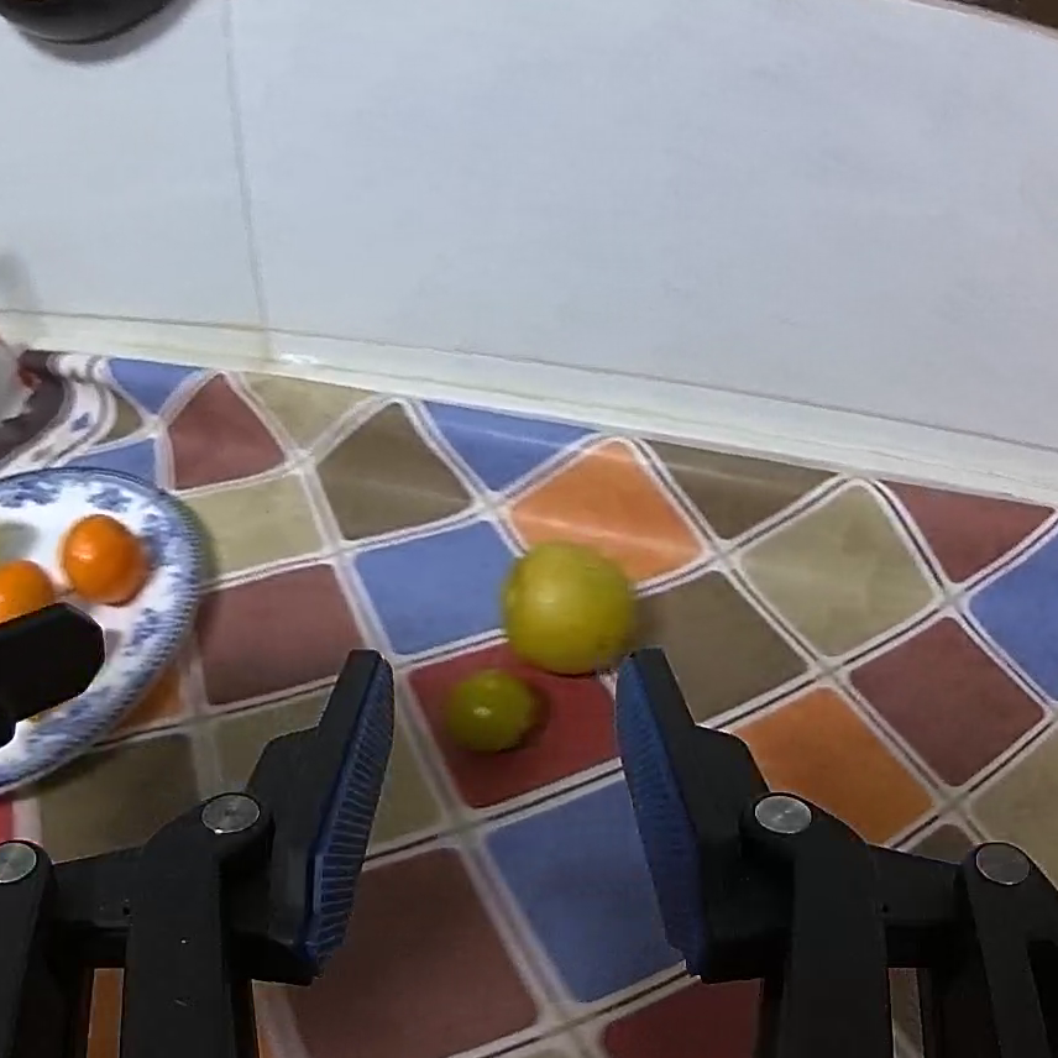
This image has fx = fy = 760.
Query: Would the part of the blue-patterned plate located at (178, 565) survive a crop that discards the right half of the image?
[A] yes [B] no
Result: A
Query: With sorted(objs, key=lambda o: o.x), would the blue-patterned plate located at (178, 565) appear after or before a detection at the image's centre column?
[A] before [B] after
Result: A
